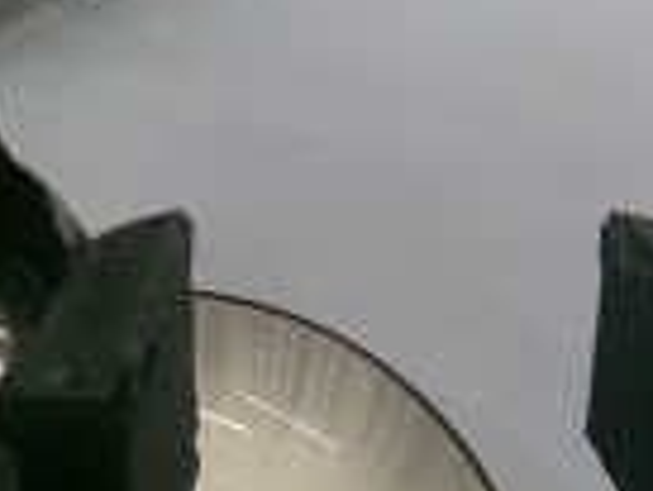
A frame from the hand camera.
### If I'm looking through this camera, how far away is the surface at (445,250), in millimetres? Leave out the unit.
293

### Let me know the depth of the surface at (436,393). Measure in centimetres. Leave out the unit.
25.8

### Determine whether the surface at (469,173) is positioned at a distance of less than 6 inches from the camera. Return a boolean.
False

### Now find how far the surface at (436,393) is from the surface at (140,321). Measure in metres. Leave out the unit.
0.185

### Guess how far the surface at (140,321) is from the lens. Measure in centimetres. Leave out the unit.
8.0

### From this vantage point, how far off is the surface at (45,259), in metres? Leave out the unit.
0.141

